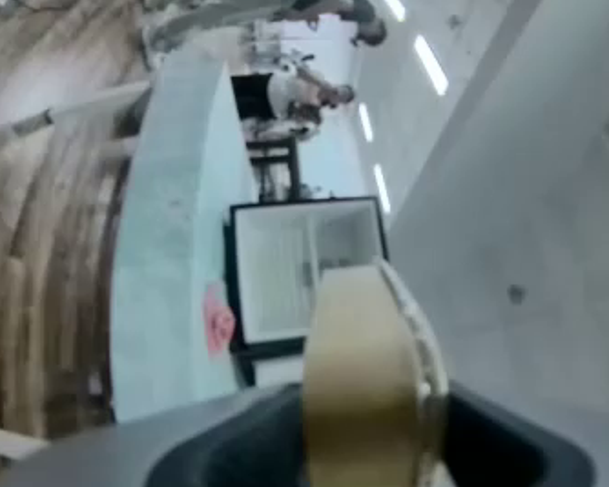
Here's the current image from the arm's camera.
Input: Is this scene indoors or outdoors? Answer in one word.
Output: Indoors
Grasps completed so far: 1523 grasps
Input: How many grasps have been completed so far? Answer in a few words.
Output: 1523 grasps
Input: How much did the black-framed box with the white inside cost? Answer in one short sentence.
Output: The photo can't tell me what it cost.
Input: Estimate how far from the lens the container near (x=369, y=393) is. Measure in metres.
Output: The camera is 0.079 meters from the container near (x=369, y=393).
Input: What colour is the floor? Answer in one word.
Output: Brown
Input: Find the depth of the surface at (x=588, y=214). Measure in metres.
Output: It's about 1.544 meters away.
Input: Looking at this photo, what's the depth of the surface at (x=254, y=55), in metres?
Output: It's about 4.494 meters away.
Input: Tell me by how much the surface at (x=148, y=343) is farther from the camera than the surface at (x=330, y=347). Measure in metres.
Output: by 0.405 meters
